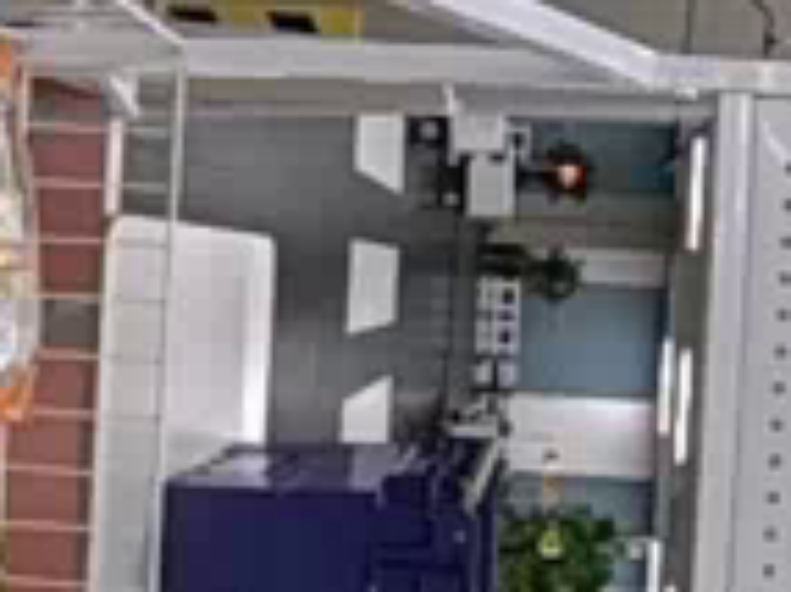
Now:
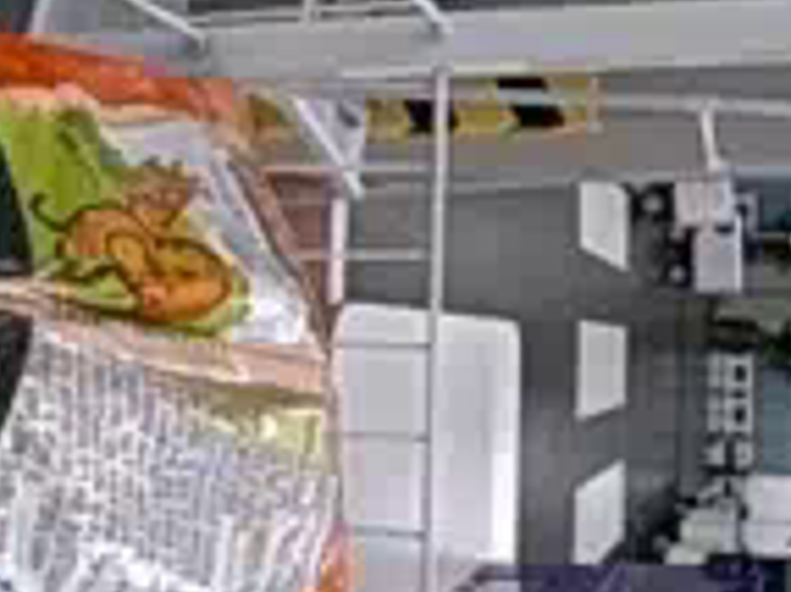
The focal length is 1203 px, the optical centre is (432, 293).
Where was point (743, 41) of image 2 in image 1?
[361, 69]
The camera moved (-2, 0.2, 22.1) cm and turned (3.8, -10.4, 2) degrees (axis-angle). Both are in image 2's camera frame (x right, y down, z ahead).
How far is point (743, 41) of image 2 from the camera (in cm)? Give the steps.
Same point in image 1: (361, 69)
Lens distortion: small
Without the rotation = (361, 69) rotated by (-3.8, 10.4, -2) degrees = (573, 149)
Disparity in x = 573 − 743 = -170 px
Pixels from centre = 573 − 432 = 141 px
Depth = (focal length × move right − pixels from centre × move ahead) / disparity = (1203 × (-2) − 141 × 22.1) / (-170) = (-2406 − 3116.1) / (-170) = -5522.1 / (-170) = 32.5 cm
